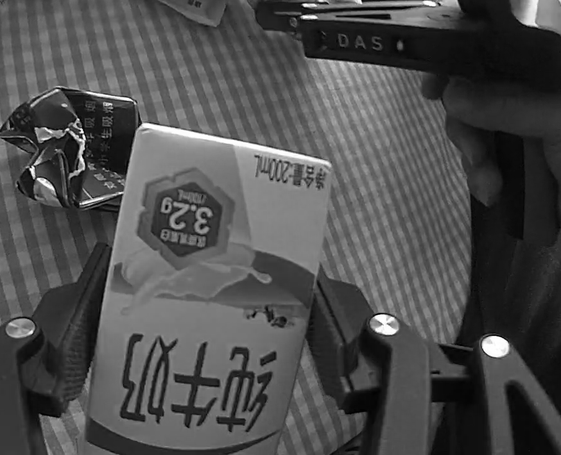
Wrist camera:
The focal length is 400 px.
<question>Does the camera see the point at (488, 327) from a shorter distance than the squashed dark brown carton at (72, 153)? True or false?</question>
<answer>false</answer>
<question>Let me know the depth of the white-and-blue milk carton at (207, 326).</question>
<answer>roughly 3.4 inches</answer>
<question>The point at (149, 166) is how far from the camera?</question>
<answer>roughly 3.3 inches</answer>
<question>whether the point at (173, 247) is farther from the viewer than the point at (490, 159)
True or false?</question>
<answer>false</answer>
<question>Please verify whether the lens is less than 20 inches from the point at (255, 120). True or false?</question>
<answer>true</answer>
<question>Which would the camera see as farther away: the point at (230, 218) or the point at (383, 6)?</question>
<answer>the point at (383, 6)</answer>
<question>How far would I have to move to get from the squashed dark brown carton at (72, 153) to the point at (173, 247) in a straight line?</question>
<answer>roughly 2.7 inches</answer>
